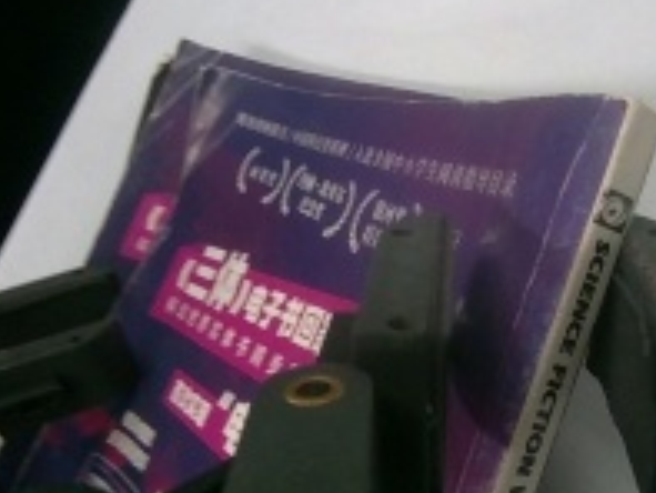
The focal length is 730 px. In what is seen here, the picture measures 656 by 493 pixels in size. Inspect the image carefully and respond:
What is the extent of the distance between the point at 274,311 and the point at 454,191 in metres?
0.072

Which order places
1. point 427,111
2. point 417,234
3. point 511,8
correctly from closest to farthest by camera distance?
point 417,234 < point 427,111 < point 511,8

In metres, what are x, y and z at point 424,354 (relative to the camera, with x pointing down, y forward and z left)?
(0.011, 0.072, -0.010)

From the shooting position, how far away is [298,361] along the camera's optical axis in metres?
0.171

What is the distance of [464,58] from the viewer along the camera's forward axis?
7.83 inches

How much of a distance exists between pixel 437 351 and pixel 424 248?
0.020 metres

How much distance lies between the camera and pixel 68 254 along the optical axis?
0.351m

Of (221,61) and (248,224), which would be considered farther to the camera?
(221,61)

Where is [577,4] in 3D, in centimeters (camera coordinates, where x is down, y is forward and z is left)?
(-6.2, 17.5, -6.3)

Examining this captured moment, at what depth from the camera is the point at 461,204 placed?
0.123 meters

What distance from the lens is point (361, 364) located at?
7.4 cm

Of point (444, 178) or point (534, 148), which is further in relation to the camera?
point (444, 178)

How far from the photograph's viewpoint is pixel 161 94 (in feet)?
0.942

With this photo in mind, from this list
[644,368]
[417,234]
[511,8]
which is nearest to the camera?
[644,368]

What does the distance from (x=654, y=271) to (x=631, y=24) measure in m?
0.106

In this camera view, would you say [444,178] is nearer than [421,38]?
Yes

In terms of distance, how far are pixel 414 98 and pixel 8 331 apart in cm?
15.4

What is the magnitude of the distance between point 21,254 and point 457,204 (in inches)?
12.54

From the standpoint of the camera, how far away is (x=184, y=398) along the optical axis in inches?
7.96

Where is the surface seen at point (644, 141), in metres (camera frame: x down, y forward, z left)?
(-0.013, 0.084, -0.039)

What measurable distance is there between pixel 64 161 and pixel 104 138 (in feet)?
0.134

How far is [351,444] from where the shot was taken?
0.062m

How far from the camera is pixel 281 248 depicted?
0.635ft
